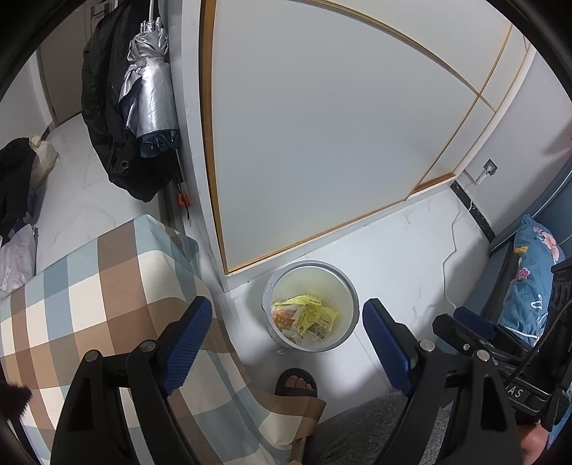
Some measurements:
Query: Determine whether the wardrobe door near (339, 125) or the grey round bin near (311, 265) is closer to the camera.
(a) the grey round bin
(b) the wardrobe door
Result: (b)
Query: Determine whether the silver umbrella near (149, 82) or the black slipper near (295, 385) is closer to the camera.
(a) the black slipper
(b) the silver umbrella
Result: (b)
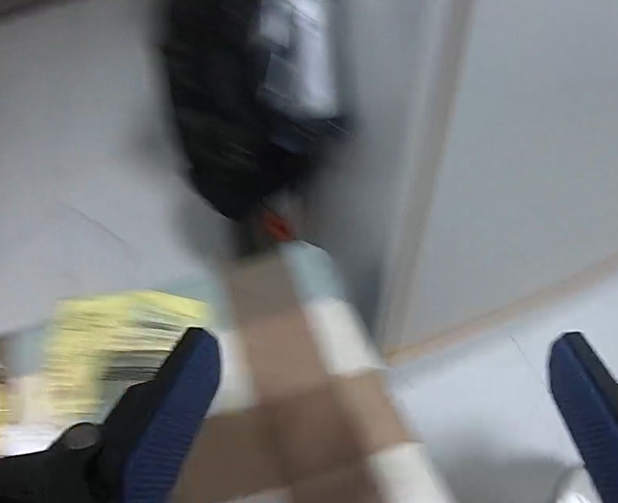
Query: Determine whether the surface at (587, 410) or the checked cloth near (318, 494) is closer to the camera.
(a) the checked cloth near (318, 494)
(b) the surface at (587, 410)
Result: (b)
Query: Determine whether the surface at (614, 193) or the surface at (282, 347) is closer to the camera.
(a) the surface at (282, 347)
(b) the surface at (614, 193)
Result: (a)
